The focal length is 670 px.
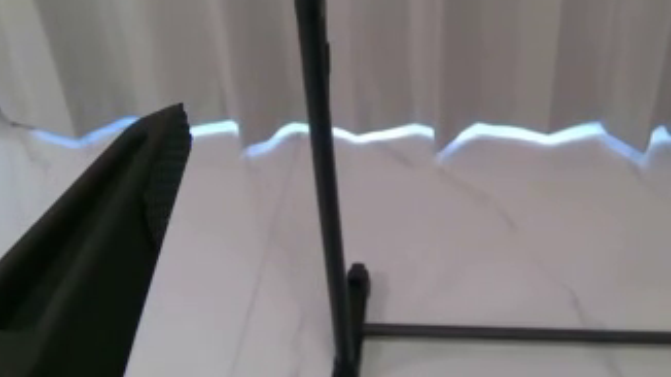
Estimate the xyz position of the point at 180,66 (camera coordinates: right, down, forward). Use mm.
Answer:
(-328, -262, 1449)

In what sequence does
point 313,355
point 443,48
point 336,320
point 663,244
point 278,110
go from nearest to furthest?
point 336,320, point 313,355, point 663,244, point 443,48, point 278,110

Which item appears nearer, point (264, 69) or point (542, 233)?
point (542, 233)

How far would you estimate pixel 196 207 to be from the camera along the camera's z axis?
132.7cm

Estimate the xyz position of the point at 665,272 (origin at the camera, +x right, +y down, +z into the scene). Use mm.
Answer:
(564, 144, 1099)

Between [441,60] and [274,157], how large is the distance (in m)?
0.412

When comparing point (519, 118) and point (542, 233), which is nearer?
point (542, 233)

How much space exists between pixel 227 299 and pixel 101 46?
2.184ft

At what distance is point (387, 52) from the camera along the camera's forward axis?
54.16 inches

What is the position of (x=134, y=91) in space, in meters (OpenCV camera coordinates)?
(-0.443, -0.218, 1.521)

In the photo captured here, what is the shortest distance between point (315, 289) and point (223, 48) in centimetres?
54.4

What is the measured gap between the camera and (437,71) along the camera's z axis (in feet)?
4.377

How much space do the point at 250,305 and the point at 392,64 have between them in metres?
0.587

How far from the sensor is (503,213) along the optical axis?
125.6 cm

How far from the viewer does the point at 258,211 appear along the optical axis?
1.314m

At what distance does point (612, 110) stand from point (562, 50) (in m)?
0.187

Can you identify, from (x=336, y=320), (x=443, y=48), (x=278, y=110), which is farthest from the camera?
(x=278, y=110)

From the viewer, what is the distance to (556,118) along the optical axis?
1.406 meters

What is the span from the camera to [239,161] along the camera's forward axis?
1444 millimetres

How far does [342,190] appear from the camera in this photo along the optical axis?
134.2 cm

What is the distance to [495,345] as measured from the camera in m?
1.003

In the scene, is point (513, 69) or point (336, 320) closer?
point (336, 320)

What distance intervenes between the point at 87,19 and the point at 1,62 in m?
0.248
